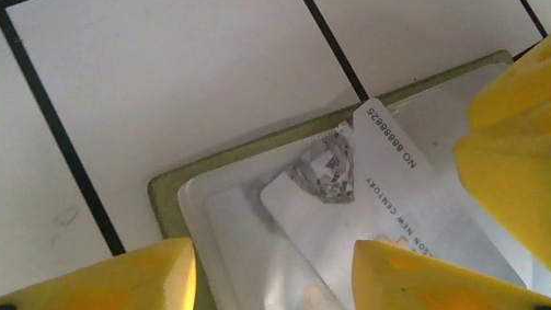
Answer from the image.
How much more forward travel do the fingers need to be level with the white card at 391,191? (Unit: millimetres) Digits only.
51
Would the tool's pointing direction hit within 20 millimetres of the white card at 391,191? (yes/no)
no
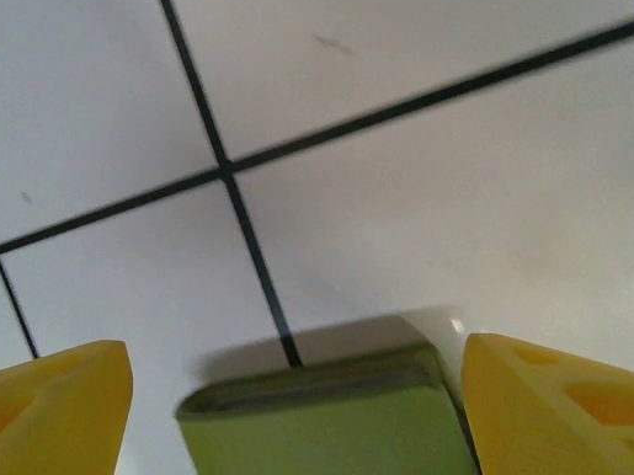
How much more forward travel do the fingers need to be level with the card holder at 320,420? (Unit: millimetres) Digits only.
11
